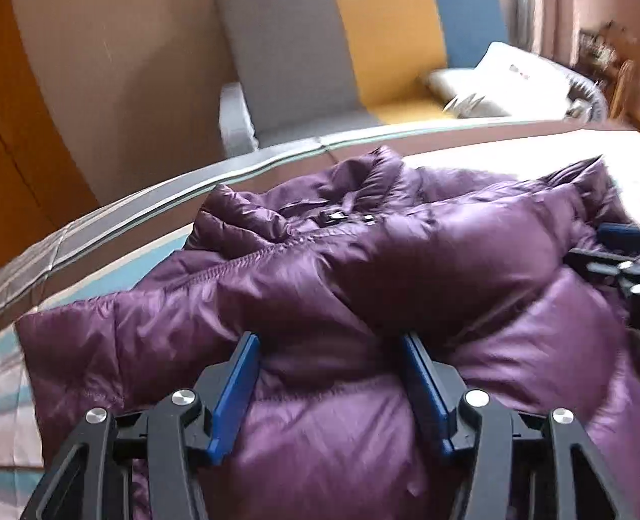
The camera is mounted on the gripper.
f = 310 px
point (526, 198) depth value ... 5 inches
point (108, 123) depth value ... 41 inches
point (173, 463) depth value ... 2 inches
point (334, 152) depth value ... 14 inches
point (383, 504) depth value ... 3 inches
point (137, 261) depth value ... 12 inches
